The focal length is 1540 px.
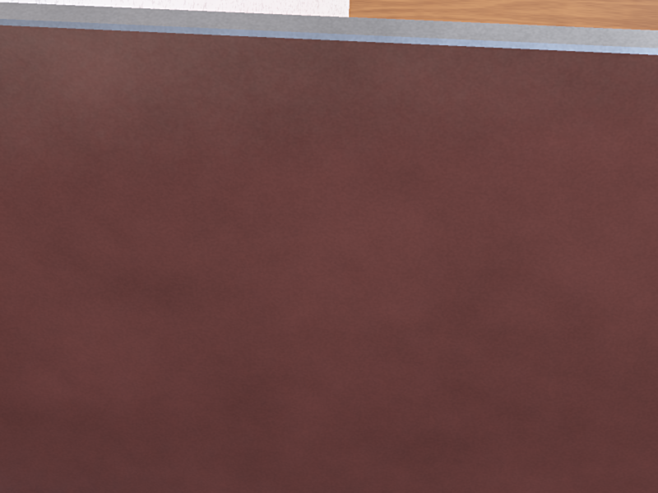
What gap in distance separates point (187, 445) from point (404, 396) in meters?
0.072

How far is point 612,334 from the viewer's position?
1.310ft

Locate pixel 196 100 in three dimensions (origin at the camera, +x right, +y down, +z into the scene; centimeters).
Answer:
(-3.0, -3.4, 35.6)

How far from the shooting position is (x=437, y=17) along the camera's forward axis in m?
2.846

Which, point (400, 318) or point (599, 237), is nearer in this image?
point (599, 237)

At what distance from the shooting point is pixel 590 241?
0.375 meters

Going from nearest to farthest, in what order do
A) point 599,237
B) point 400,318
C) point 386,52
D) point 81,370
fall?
point 386,52 → point 599,237 → point 400,318 → point 81,370

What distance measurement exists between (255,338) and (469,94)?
4.19 inches

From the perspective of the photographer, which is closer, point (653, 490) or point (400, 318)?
point (400, 318)

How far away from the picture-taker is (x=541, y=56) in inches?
13.17

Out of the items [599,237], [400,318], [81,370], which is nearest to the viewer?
[599,237]

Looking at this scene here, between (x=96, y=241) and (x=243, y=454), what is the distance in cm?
9.5

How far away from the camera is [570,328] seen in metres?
0.399

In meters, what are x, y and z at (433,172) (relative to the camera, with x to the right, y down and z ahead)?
(0.025, -0.017, 0.364)

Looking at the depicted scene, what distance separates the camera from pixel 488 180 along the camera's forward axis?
364mm

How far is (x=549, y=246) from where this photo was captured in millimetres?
378

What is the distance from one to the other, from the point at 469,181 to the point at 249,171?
5.3 centimetres

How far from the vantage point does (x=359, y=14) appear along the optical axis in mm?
2880

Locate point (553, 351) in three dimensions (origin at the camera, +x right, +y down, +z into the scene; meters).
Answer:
(0.059, 0.028, 0.407)

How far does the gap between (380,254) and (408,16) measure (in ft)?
8.241

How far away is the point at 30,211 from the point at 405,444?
0.130 meters

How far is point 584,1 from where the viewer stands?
2775 mm

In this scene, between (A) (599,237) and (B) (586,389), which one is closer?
(A) (599,237)
